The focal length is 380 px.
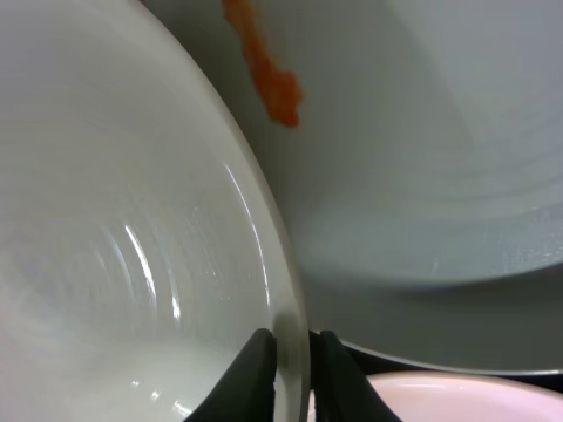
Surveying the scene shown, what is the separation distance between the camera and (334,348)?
0.080 meters

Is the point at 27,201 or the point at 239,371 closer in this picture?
the point at 239,371

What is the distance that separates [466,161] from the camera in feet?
0.342

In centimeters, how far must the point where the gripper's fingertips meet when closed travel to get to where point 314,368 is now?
0.9

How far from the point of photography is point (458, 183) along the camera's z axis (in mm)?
106

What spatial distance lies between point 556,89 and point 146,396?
15.4 cm

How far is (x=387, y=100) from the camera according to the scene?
10.6 cm

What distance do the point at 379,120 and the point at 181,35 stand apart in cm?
6.3

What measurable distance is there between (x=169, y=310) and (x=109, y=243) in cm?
2.9

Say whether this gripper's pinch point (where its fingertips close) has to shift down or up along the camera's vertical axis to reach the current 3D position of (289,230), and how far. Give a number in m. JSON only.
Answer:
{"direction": "up", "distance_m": 0.029}

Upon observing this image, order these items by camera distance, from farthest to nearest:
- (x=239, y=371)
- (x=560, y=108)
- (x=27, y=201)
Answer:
(x=27, y=201) > (x=560, y=108) > (x=239, y=371)

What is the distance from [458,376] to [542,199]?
0.174 ft

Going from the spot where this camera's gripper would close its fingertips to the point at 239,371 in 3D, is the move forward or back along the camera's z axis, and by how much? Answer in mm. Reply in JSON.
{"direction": "back", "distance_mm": 24}

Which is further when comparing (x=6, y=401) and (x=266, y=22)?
(x=6, y=401)

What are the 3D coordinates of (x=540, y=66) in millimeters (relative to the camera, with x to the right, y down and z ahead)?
(66, -37, 95)

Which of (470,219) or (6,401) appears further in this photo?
(6,401)

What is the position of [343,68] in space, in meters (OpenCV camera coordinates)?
(0.018, -0.040, 0.107)

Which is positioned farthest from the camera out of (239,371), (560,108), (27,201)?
(27,201)

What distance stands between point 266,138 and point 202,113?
2.1 centimetres

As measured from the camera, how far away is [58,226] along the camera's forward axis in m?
0.126

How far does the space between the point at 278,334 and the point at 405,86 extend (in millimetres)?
77

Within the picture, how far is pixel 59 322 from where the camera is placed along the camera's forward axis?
0.133 m

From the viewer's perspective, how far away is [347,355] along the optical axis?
7.7cm

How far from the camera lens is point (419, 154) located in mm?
107

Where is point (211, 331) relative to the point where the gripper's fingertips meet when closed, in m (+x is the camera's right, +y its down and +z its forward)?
(-0.024, 0.002, 0.022)

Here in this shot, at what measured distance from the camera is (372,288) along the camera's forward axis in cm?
11.6

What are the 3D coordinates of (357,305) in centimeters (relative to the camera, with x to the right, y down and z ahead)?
(2.3, 2.9, 11.5)
